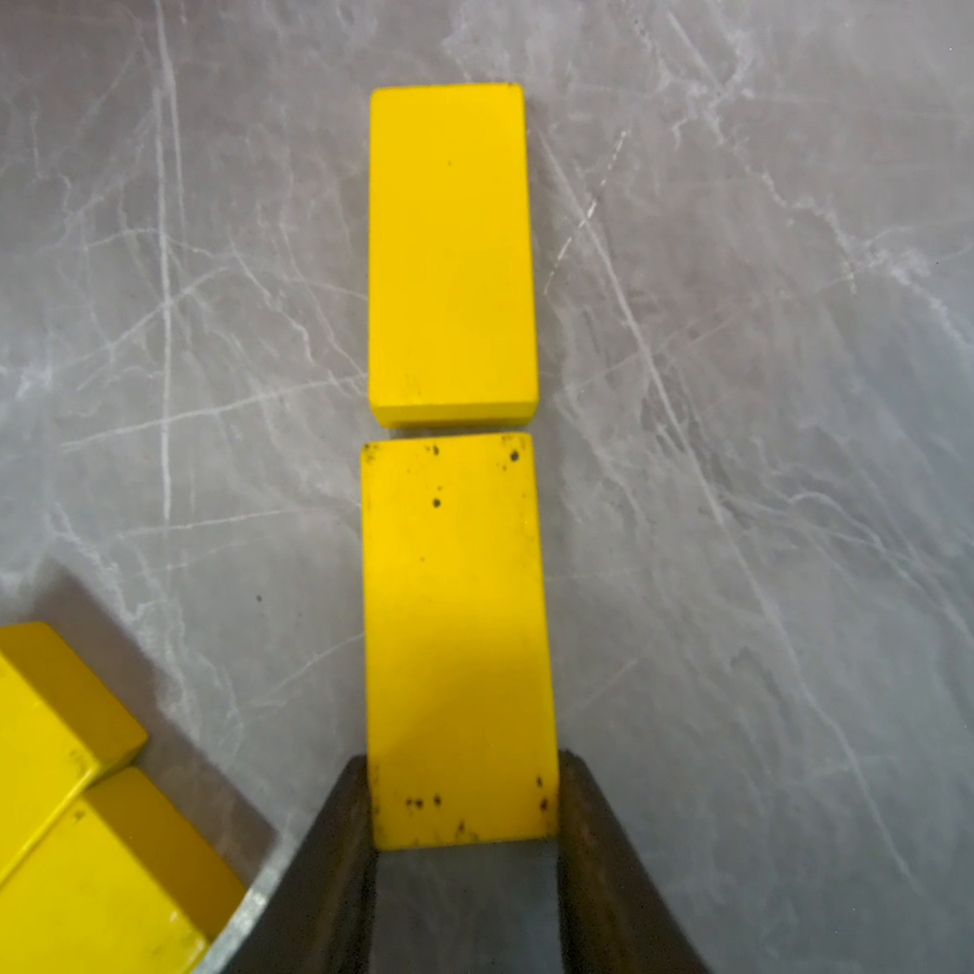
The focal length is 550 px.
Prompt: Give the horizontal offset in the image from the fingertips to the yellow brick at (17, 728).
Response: 2.9 inches left

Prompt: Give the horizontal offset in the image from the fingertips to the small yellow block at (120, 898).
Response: 2.1 inches left

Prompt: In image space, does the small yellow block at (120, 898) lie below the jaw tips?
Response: yes

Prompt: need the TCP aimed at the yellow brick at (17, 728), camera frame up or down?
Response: up

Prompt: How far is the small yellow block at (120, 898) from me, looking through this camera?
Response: 3.3 inches

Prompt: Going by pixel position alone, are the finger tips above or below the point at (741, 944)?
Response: above

